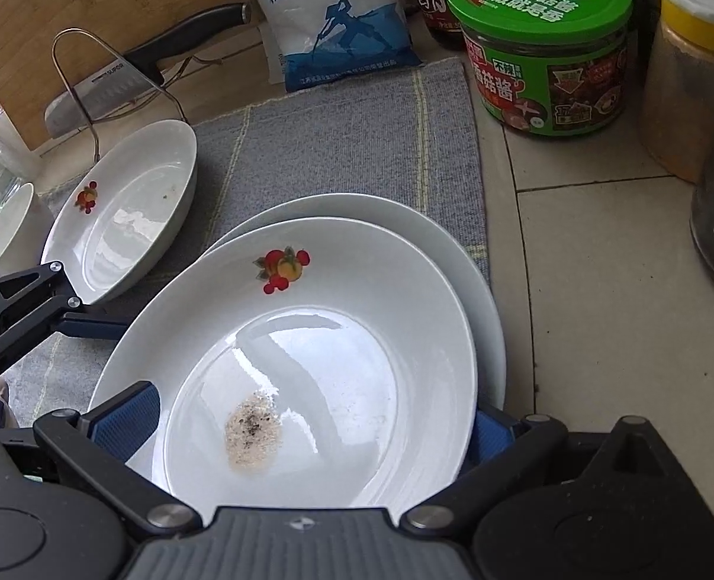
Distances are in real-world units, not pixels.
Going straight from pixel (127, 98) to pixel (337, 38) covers 9.3 inches.
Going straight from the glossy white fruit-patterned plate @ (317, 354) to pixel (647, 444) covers 5.1 inches.
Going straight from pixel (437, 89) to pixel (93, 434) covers 10.8 inches.
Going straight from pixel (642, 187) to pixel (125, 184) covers 15.8 inches.
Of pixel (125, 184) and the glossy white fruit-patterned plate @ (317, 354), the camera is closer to the glossy white fruit-patterned plate @ (317, 354).
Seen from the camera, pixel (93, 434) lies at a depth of 3.5 inches.
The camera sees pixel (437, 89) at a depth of 10.6 inches.
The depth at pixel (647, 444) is 2.9 inches.
